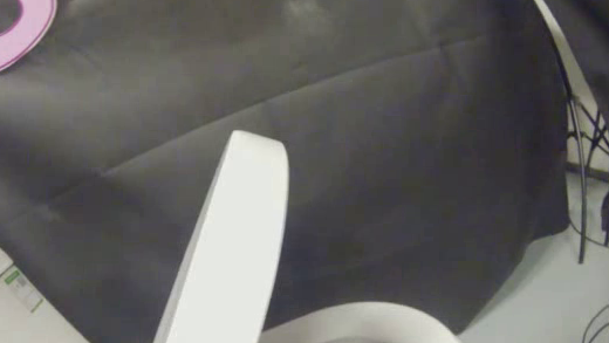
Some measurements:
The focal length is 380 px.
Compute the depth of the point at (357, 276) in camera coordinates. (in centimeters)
Approximately 65.5 cm.
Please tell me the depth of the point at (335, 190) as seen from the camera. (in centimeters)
Approximately 61.5 cm.
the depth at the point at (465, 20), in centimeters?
Approximately 61.1 cm.
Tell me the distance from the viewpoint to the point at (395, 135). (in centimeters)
Approximately 60.9 cm.
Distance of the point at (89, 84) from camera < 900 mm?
Yes.
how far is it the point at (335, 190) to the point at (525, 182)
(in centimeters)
Approximately 42.0 cm.
